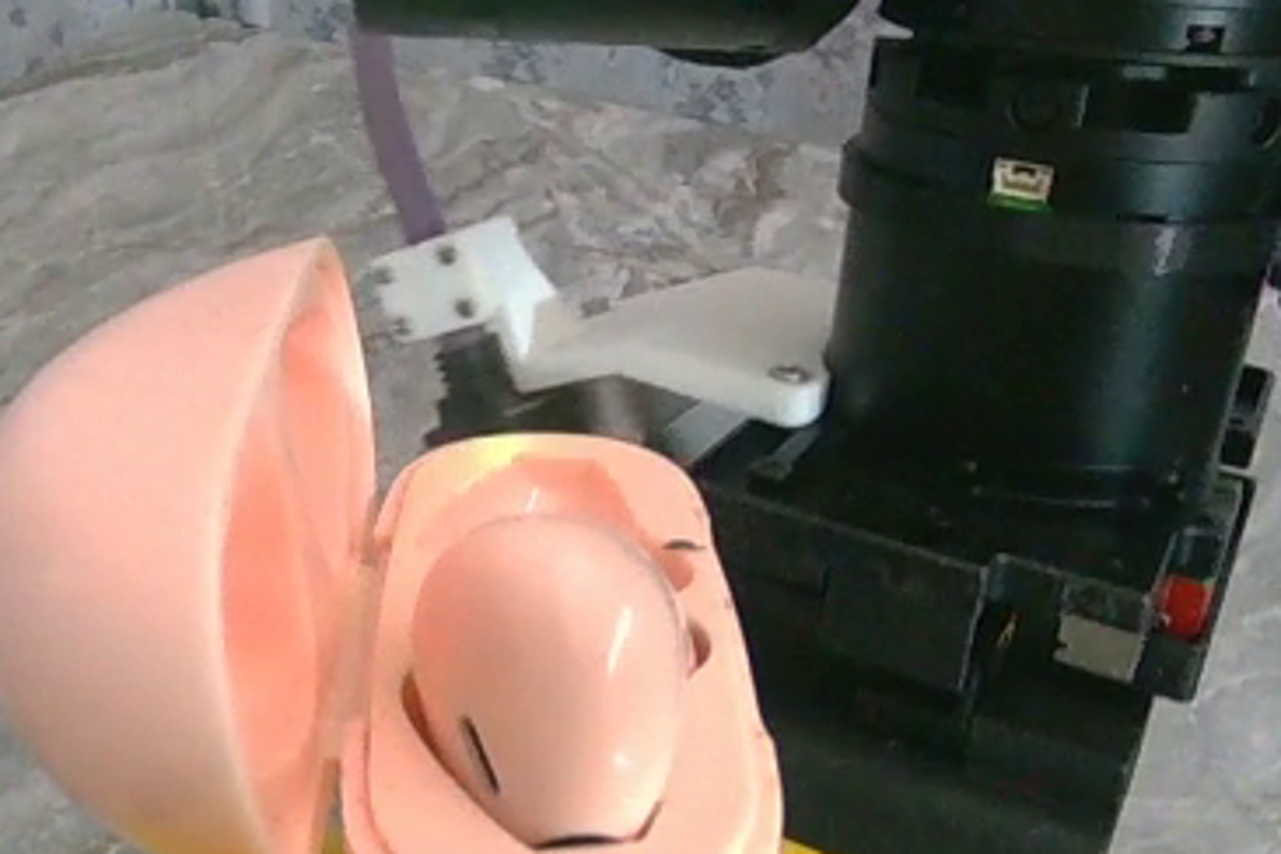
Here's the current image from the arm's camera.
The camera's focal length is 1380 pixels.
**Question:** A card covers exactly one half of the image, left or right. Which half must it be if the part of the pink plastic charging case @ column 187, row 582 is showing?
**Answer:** right

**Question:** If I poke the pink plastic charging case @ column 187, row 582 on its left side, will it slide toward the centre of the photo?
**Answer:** yes

